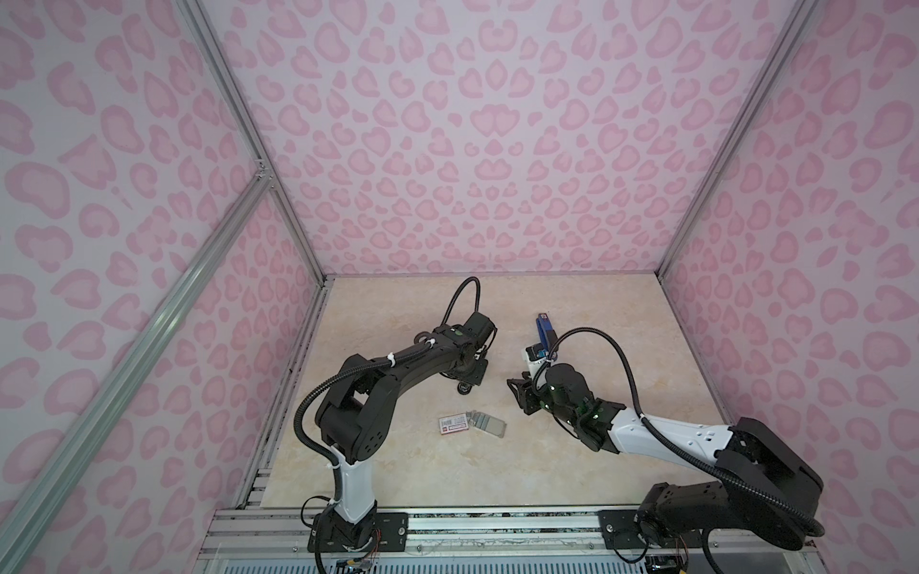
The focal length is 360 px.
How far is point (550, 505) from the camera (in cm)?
79.4
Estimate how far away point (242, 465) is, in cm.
87.5
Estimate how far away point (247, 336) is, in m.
0.89
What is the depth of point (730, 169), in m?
0.94
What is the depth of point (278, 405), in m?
0.97
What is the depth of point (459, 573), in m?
0.70
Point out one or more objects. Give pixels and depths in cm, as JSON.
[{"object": "silver staple strips tray", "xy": [486, 423], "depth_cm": 90.0}]
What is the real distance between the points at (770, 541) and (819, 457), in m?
0.45
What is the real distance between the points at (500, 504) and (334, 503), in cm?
35.5
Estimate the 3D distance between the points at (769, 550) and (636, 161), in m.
0.93
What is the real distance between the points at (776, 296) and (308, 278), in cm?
131.4
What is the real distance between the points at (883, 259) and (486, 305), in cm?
85.5
